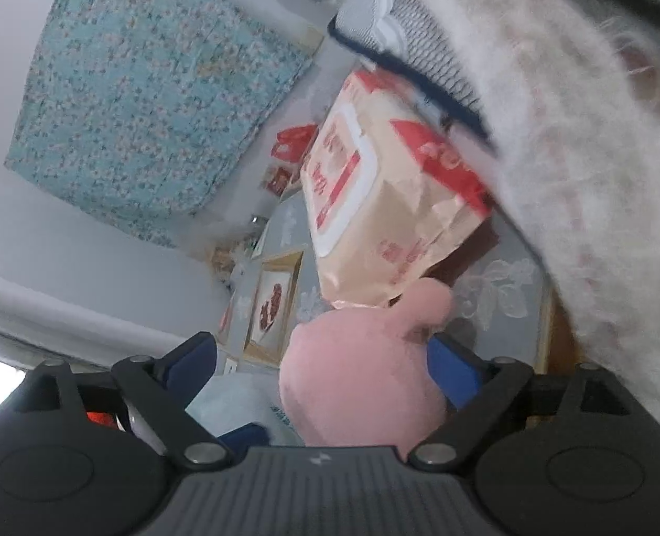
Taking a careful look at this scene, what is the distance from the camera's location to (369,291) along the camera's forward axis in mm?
224

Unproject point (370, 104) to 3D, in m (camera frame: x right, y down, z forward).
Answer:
(0.026, -0.103, 0.232)

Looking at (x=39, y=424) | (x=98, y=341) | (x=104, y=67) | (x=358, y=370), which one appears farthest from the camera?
(x=98, y=341)

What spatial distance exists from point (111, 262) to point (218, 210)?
601 millimetres

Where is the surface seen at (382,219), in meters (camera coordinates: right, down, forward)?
(0.028, -0.026, 0.207)

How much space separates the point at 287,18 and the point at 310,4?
113mm

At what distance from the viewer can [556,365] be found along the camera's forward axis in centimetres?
14.6

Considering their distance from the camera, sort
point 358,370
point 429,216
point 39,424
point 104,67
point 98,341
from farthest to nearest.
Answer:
point 98,341 > point 104,67 > point 429,216 > point 358,370 > point 39,424

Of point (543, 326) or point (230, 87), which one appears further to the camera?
point (230, 87)

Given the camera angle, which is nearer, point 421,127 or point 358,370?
point 358,370

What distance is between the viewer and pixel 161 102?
4.929 ft

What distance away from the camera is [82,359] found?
151.3cm

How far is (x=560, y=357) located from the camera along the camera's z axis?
0.478 feet

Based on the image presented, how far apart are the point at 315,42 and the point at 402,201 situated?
1571mm

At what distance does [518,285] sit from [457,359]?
8.9 cm

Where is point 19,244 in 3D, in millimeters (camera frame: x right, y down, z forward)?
(-1464, -93, 1421)

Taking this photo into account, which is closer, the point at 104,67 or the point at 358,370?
the point at 358,370

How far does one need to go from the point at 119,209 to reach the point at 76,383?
6.603ft

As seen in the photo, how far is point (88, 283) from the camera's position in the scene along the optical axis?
1544mm

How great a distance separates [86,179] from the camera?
1.638 m

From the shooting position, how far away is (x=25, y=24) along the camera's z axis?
109.7cm

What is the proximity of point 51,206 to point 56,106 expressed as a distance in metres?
0.556

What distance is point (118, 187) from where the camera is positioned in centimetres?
170.1
